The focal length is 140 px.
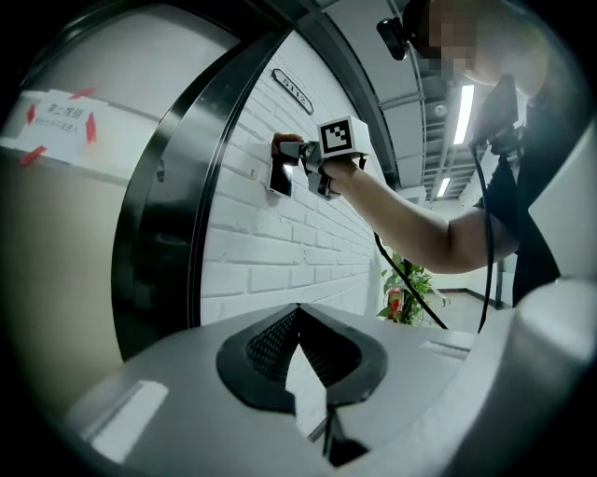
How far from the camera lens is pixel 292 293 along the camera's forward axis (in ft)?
1.277

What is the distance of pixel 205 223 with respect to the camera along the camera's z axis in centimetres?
21.4

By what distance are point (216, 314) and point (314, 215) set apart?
41.5cm

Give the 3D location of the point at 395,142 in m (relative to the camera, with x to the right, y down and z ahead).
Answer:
(1.820, -1.811, 2.043)

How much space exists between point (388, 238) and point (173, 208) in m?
0.348

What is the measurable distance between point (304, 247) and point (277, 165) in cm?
25.3

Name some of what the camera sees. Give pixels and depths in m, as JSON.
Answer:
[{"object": "keypad", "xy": [281, 174], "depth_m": 0.339}]

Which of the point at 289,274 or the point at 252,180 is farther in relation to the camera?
the point at 289,274

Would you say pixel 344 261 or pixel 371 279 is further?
pixel 371 279

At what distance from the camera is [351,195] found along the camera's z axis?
0.256 metres

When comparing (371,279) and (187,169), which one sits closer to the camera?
(187,169)

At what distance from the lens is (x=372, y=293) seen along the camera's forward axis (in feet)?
4.136

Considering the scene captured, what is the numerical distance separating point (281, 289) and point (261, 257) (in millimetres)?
107

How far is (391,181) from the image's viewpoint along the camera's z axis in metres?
3.593

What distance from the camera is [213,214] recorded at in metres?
0.236

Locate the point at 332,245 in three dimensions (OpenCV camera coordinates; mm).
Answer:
(143, 34, 598)

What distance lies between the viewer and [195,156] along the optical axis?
0.174m

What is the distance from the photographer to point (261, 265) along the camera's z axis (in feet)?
1.039
